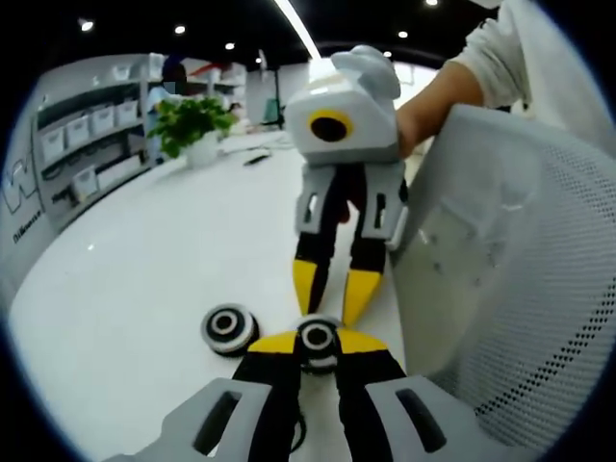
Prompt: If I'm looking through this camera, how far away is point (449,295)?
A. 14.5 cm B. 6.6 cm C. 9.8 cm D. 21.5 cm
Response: A.

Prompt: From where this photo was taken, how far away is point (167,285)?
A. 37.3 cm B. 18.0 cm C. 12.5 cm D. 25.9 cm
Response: B.

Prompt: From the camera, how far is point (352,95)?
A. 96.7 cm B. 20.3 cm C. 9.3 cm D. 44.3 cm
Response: C.

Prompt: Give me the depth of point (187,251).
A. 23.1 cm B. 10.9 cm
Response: A.

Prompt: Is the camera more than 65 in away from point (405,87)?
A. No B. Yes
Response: B.

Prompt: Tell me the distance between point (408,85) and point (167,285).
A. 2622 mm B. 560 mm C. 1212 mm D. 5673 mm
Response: D.

